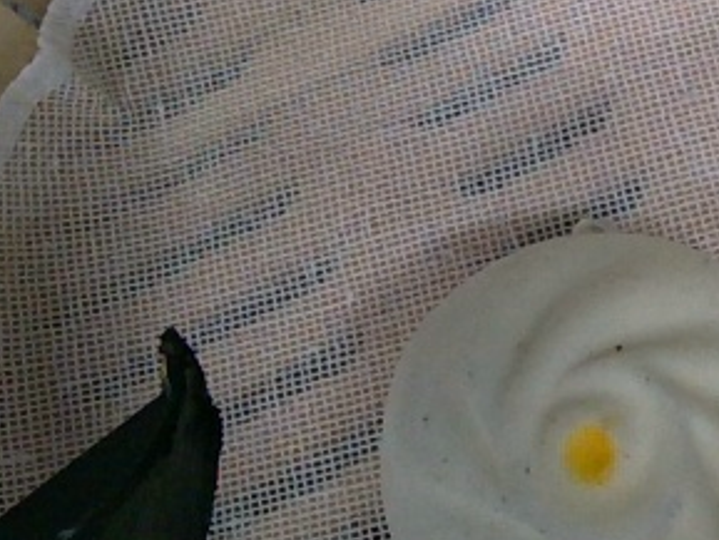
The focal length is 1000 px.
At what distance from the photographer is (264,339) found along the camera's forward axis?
159 millimetres

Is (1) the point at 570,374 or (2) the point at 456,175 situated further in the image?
(2) the point at 456,175

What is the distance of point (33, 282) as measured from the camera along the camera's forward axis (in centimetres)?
16.5

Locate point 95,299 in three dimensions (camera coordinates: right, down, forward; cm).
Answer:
(-4.1, 0.4, 16.6)

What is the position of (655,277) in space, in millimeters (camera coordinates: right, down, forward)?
(36, 1, 117)

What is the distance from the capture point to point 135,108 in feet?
0.567

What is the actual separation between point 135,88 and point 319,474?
0.071m

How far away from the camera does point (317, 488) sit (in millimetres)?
150

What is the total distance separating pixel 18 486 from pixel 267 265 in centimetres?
4.8

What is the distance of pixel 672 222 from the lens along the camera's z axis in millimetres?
144

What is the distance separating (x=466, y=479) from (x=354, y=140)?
0.068 m

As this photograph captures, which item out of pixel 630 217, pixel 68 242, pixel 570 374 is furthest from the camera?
pixel 68 242

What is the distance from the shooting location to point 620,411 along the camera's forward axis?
107 millimetres

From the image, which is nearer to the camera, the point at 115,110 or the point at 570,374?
the point at 570,374

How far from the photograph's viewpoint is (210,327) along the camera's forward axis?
162 millimetres

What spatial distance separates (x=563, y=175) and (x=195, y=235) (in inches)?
2.37

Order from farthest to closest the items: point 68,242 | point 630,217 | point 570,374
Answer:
1. point 68,242
2. point 630,217
3. point 570,374

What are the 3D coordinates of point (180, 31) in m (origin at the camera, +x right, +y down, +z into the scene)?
(-0.030, -0.040, 0.173)

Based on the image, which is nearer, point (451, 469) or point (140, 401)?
point (451, 469)

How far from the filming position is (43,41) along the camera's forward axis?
16.3 cm

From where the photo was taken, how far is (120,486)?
84 millimetres

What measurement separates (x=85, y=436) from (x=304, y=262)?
0.042 metres

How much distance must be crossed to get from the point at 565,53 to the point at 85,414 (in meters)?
0.093
